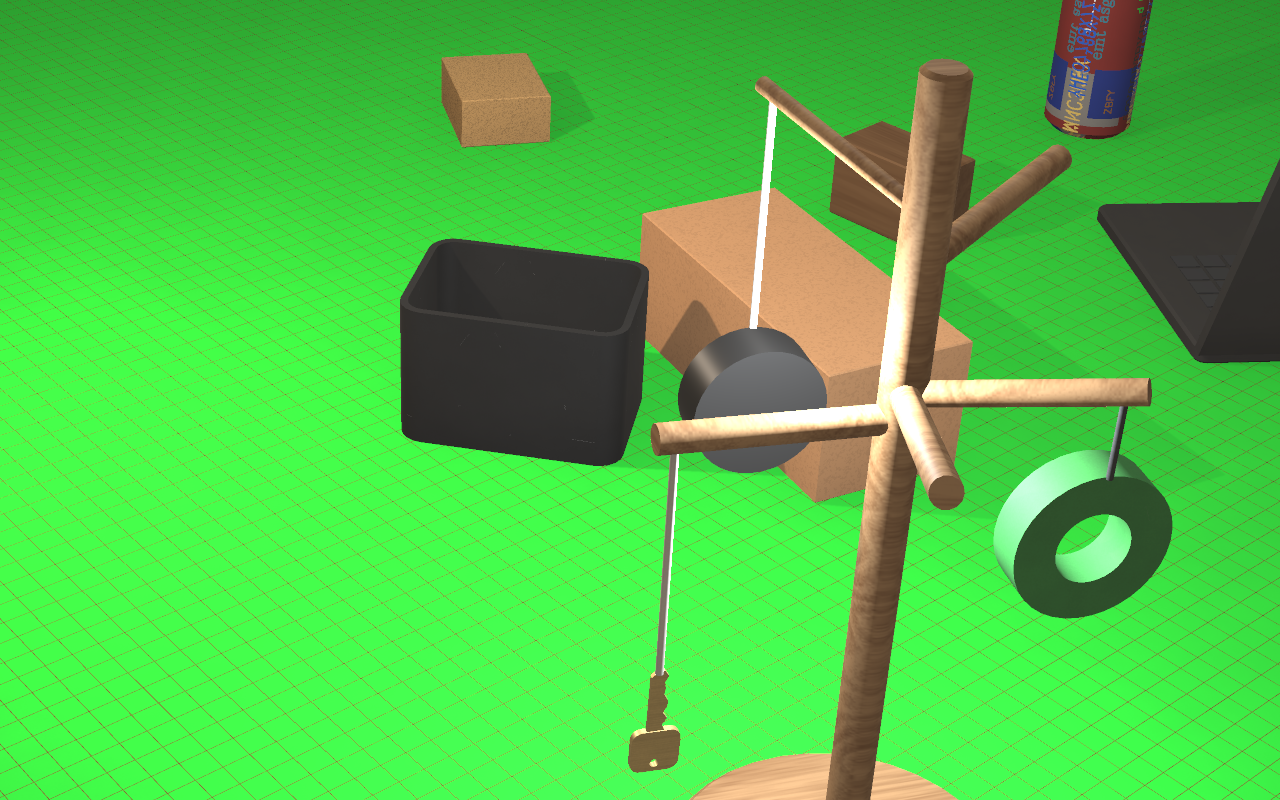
Question: Could you estimate how far the cap @ (x=750, y=388) is from the camera, in mm?
Answer: 870

Question: Note to self: check how much farther the box @ (x=495, y=100) is from the camera than the key @ (x=655, y=734). Measure in mm.
Answer: 721

Question: Distance of point (x=549, y=129) from the lens, in mm?
Answer: 1607

Question: What's the as-the-crow-flies distance from the box @ (x=495, y=100) to the cap @ (x=750, y=388), in mm?
Answer: 762

Question: Find the distance between point (x=826, y=367) and the camera. Measure in mm.
Answer: 1171

Question: Which has the larger depth value, point (x=895, y=780) or point (x=133, y=443)?
Answer: point (x=133, y=443)

